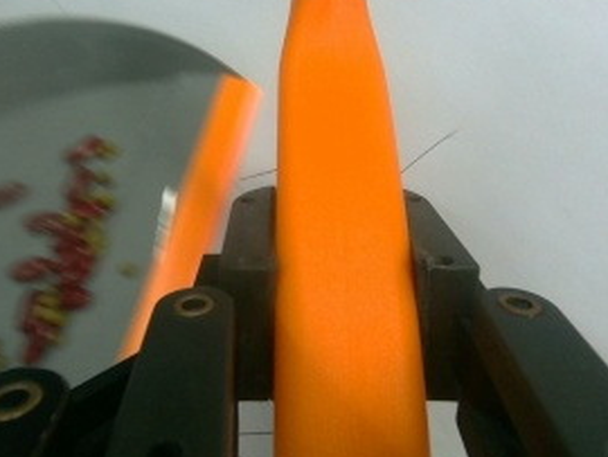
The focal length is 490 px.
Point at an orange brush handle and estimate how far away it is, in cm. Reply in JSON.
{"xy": [347, 365], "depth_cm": 7.3}
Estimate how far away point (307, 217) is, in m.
0.086
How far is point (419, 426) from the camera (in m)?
0.070
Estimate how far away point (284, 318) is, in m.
0.078
